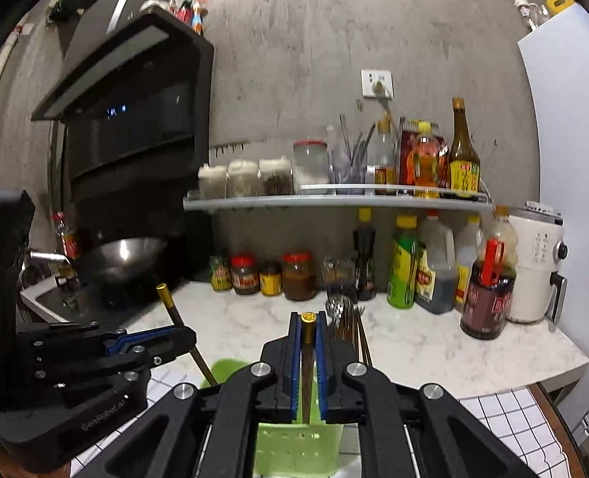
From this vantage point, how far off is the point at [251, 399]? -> Approximately 6.2 cm
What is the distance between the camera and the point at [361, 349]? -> Approximately 44.4 cm
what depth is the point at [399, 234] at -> Approximately 59.2 cm
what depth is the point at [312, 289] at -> Approximately 68.5 cm
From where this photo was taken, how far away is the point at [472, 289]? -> Approximately 43.4 cm
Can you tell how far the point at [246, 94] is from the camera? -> Approximately 66.5 cm
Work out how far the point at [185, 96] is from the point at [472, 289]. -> Approximately 94.4 cm
